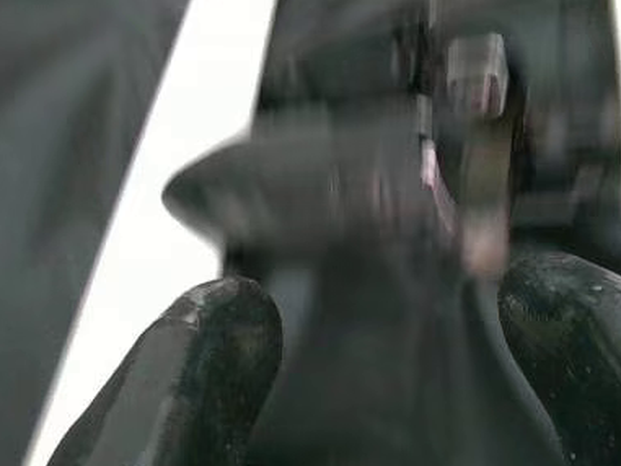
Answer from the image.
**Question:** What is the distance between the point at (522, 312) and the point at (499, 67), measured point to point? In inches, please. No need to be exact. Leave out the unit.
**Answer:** 2

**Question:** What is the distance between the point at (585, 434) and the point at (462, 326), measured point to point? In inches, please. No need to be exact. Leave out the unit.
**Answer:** 4

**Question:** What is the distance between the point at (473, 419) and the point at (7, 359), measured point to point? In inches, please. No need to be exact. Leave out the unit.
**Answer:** 5

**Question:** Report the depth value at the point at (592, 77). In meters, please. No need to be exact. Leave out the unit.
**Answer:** 0.11

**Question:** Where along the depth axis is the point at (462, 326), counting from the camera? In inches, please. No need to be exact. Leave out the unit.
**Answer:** 7

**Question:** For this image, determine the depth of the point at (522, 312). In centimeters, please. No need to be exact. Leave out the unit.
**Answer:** 9

